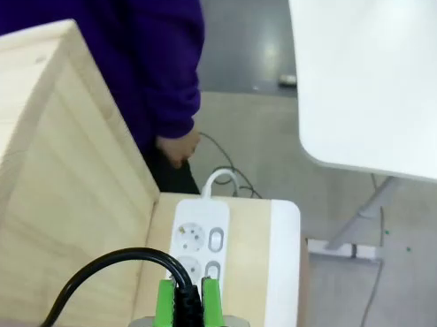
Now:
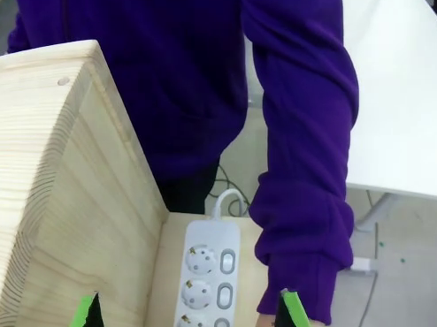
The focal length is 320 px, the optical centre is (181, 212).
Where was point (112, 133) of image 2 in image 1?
[92, 109]
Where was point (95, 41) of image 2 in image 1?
[73, 21]
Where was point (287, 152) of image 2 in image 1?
moved
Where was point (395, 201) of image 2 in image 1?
[398, 185]
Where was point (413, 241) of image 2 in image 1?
[420, 230]
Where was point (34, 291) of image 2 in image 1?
[6, 254]
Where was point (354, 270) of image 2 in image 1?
[359, 258]
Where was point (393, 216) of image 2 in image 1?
[399, 204]
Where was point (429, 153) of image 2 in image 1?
[430, 137]
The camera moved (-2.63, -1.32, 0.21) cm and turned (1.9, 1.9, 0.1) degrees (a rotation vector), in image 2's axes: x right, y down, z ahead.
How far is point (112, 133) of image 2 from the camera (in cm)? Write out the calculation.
In image 1: (92, 109)
Lens distortion: too large to triangulate
Depth ≈ 24.2 cm
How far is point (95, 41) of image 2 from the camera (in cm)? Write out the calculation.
In image 1: (73, 21)
Lens distortion: too large to triangulate
Depth ≈ 19.0 cm
